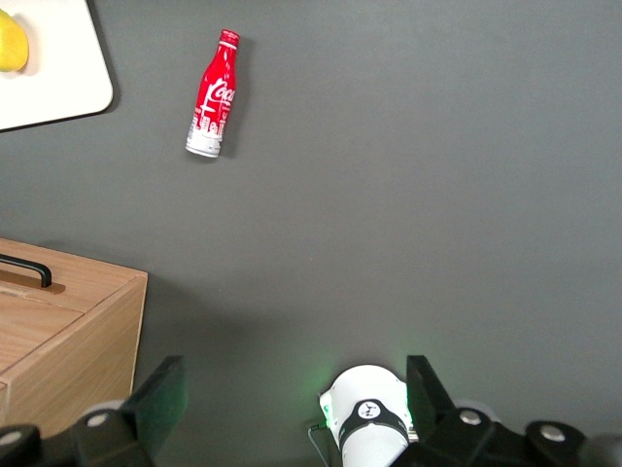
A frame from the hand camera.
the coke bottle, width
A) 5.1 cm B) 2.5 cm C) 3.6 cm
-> A
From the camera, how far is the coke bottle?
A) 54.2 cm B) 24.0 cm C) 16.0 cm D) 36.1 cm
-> A
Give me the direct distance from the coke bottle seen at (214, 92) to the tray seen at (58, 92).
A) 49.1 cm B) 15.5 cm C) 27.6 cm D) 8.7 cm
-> C
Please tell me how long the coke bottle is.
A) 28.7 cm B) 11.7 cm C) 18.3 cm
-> C
